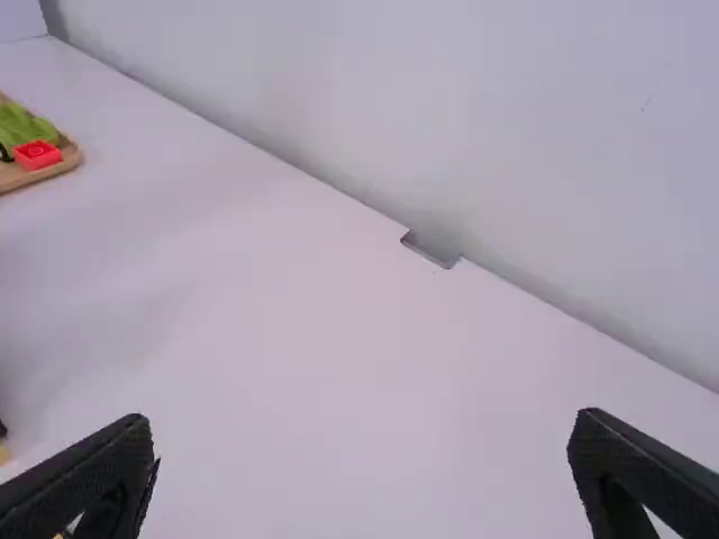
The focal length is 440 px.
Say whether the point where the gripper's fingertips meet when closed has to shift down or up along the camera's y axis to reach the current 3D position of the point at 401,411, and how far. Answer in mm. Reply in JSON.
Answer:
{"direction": "down", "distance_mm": 72}

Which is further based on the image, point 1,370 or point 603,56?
point 603,56

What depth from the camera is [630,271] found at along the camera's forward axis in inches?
16.47

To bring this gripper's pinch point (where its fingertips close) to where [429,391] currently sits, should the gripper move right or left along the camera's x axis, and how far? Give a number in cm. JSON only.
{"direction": "right", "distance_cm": 5.6}

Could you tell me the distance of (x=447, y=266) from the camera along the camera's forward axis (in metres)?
0.477

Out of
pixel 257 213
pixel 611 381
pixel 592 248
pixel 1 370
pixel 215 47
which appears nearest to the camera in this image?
pixel 1 370

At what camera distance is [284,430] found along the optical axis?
0.317m

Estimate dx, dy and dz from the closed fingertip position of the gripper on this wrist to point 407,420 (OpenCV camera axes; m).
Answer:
(0.035, 0.077, 0.243)

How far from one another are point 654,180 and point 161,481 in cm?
44.2

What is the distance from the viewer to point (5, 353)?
1.066 feet

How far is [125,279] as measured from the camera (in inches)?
15.46

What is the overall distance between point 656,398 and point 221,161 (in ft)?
1.752

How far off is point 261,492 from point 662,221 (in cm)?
39.1

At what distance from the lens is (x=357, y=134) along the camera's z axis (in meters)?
0.520

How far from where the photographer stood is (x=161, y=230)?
444 millimetres

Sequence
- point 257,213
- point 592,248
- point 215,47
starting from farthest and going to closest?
point 215,47 → point 257,213 → point 592,248

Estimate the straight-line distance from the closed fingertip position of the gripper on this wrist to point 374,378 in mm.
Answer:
270

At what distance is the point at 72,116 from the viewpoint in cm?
57.3

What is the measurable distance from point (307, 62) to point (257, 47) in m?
0.079

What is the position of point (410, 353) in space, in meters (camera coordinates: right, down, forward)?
(0.043, 0.068, 0.385)

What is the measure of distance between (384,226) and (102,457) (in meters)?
0.450

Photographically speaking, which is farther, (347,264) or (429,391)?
(347,264)

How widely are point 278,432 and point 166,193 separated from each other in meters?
0.310

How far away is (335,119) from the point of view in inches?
20.76

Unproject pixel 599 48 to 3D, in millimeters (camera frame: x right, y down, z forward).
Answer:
(189, -179, 346)

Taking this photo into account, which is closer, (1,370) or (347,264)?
(1,370)

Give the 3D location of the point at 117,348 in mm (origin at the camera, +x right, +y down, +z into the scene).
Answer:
(-190, 58, 342)
